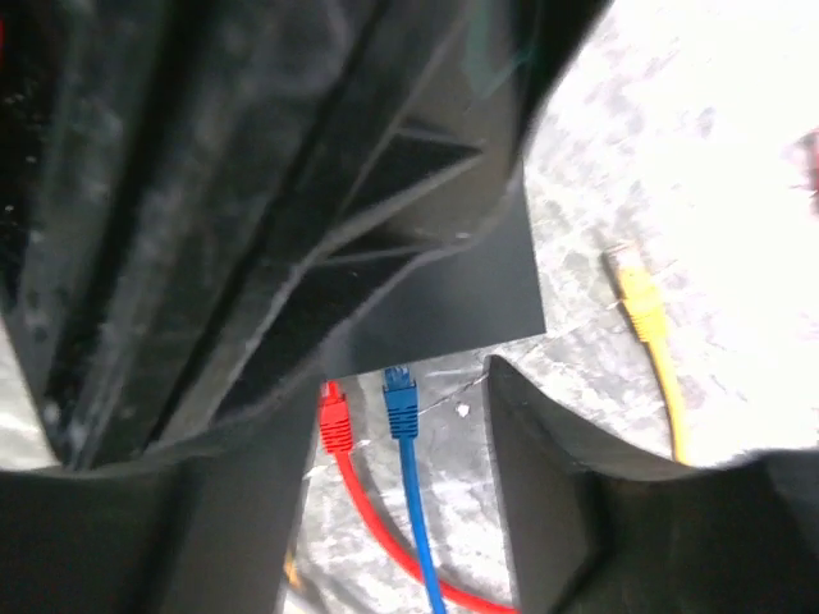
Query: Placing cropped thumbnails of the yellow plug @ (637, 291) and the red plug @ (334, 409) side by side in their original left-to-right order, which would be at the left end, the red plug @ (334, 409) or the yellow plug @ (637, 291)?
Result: The red plug.
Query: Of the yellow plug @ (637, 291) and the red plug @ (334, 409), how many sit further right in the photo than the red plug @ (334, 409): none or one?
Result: One.
